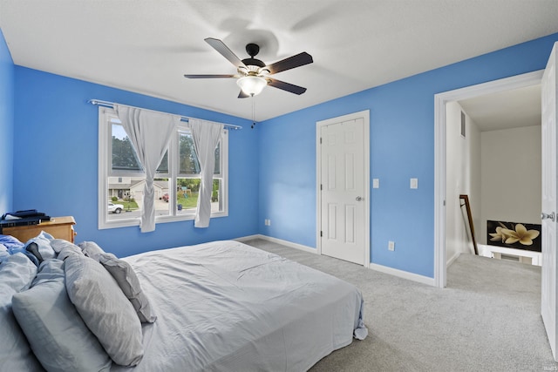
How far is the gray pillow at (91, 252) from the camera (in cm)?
158.3
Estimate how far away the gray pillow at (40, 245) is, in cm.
141.6
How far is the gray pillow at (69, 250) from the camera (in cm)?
146.0
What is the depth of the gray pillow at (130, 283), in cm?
126.1
